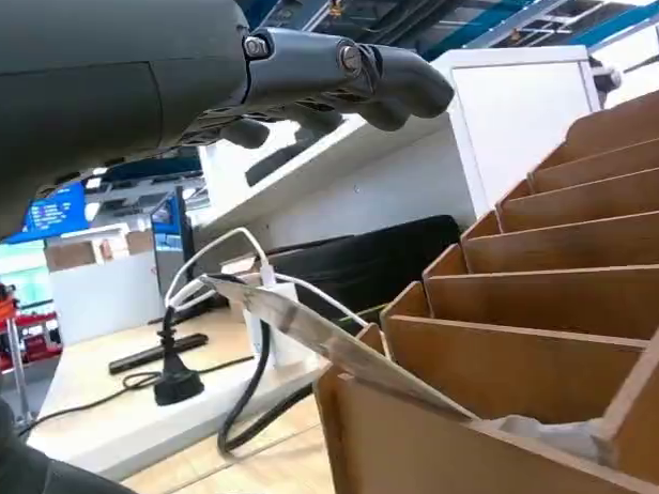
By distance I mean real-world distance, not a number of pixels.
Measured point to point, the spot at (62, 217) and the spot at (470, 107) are 649.5 cm apart.
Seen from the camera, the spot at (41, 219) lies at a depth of 569.1 cm.
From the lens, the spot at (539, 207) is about 18.5 cm away.
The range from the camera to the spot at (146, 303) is 152.3 cm.
